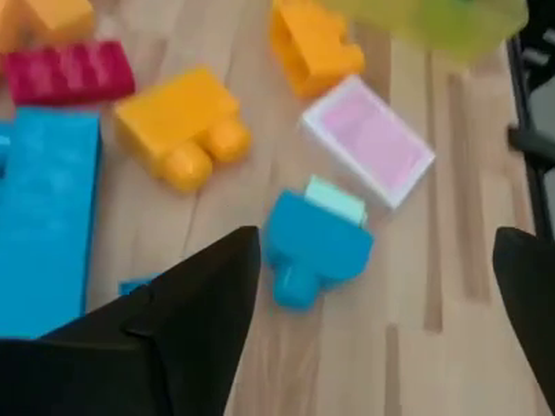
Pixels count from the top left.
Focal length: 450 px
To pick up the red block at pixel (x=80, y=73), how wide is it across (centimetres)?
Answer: 3.5 cm
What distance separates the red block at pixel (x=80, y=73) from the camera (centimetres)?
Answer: 26.0 cm
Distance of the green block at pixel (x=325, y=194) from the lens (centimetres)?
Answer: 27.6 cm
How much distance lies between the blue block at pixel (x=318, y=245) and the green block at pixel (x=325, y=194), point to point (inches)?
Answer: 1.3 in
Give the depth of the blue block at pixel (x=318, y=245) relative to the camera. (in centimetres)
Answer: 25.9 cm
